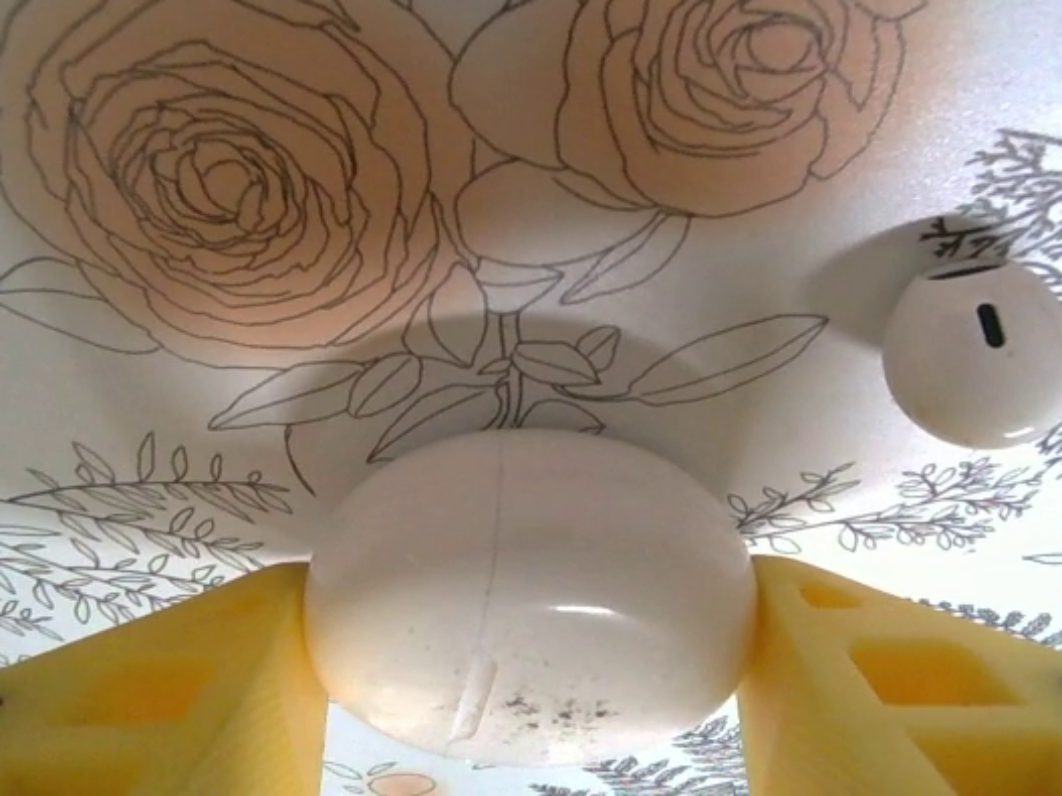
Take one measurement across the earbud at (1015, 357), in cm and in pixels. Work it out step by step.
True size ≈ 1.5 cm
Edge pixels: (972, 445), (1049, 292)
Size in pixels = √((1049 - 972)² + (445 - 292)²) = 171 px
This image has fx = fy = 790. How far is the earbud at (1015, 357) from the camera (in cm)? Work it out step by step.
Distance from the camera = focal length × true size / size in pixels = 790 × 1.5 / 171 = 6.9 cm
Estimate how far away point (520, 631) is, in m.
0.07
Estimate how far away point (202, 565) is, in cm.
10.2
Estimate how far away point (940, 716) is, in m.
0.06
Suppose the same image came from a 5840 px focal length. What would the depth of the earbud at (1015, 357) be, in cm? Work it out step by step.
Distance from the camera = focal length × true size / size in pixels = 5840 × 1.5 / 171 = 51.2 cm
